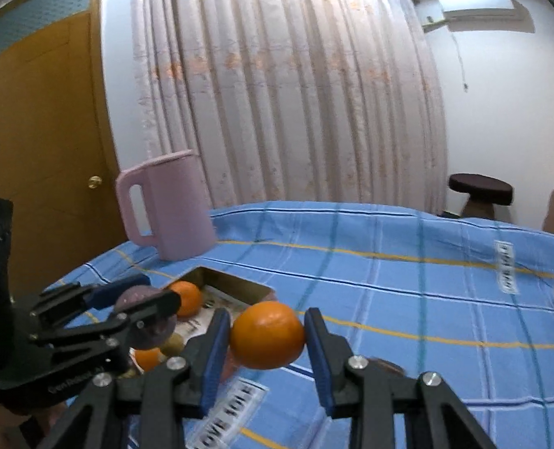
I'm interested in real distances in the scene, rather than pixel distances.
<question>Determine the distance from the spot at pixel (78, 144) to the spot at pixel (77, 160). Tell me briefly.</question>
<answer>I'd say 2.9 inches.</answer>
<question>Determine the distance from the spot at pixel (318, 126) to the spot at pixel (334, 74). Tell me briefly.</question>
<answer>I'd say 13.7 inches.</answer>
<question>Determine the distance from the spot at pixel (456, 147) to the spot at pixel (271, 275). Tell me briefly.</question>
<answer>I'd say 99.6 inches.</answer>
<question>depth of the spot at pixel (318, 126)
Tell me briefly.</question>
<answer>I'd say 52.8 inches.</answer>
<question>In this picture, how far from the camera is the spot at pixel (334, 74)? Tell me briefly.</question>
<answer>It's about 49.1 inches away.</answer>
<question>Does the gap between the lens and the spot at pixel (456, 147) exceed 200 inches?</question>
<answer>No</answer>
